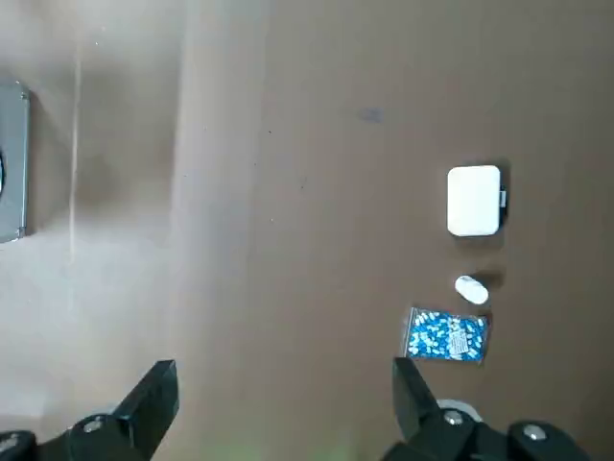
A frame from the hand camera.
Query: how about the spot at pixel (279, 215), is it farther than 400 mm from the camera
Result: Yep.
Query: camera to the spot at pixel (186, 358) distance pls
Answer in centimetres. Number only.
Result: 65.2
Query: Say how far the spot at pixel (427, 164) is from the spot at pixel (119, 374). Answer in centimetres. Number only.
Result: 64.4
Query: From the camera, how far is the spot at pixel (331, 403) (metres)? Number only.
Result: 0.664
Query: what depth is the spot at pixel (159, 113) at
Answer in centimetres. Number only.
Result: 58.5
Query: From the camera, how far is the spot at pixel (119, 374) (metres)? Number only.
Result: 0.659
